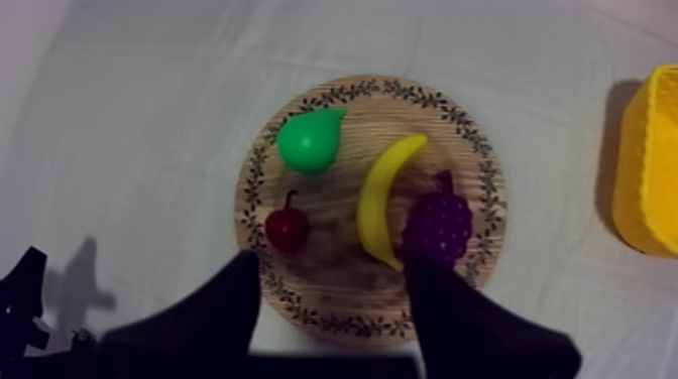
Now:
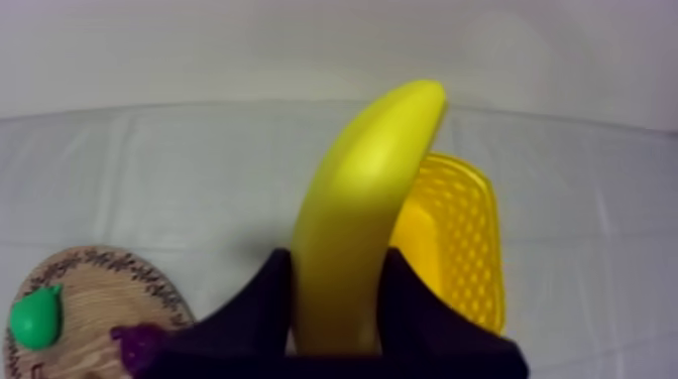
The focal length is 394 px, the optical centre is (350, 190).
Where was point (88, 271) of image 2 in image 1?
[385, 102]
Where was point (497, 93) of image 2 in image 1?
out of view
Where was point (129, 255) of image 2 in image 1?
[439, 94]
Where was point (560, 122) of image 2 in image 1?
out of view
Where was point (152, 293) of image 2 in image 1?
[463, 136]
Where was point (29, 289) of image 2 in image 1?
[299, 110]
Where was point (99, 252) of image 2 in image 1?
[403, 85]
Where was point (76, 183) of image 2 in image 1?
[370, 17]
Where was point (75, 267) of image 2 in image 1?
[368, 95]
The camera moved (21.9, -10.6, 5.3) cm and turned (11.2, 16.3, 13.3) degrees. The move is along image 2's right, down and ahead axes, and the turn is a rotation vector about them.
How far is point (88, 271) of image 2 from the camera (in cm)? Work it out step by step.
Match in image 1: (385, 102)
Lens distortion: too large to triangulate
Estimated depth ≈ 39.4 cm
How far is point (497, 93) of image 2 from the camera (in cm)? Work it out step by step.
Match in image 1: out of view, so can't triangulate
Estimated depth ≈ 52.0 cm
